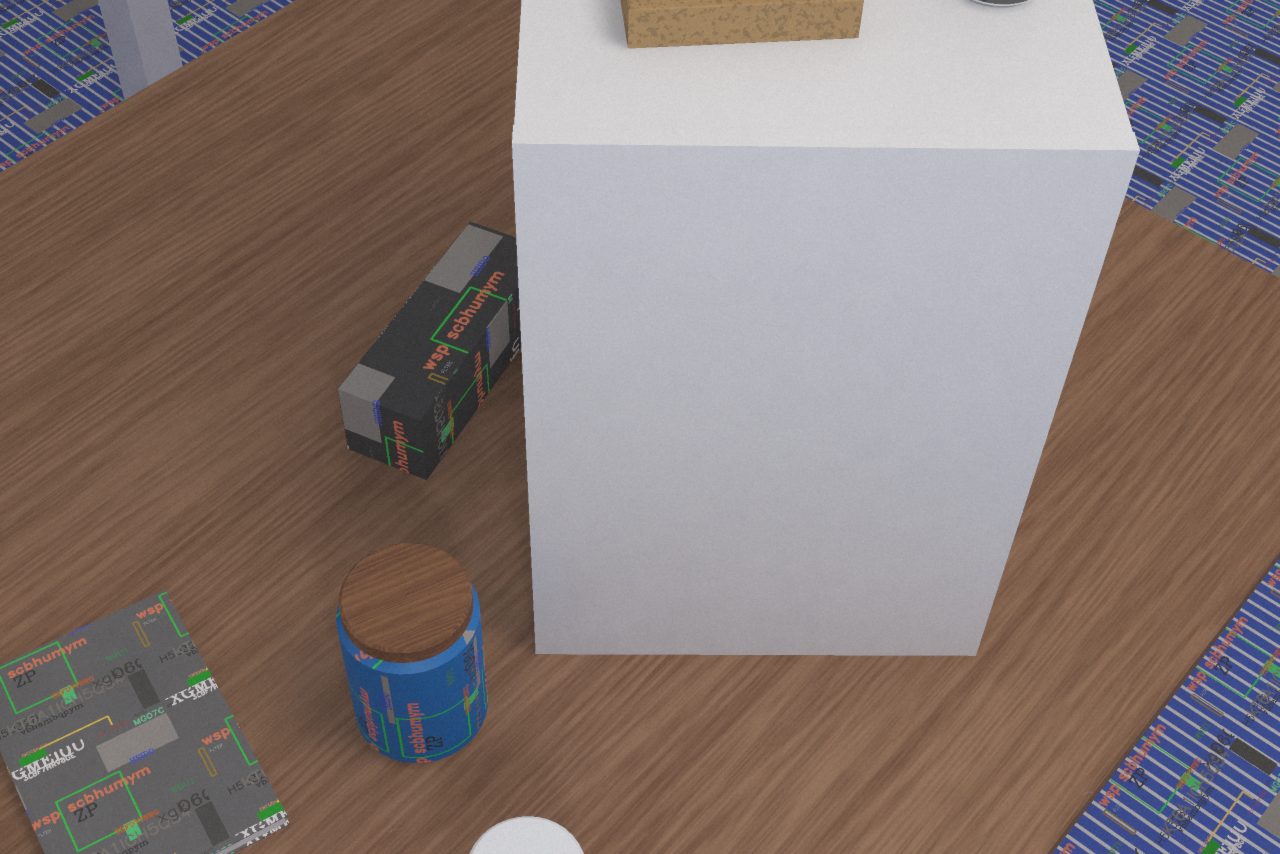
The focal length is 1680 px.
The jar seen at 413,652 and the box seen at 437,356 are 1 ft apart.
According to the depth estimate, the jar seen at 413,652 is 3 ft from the camera.
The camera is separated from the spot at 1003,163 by 3 ft.
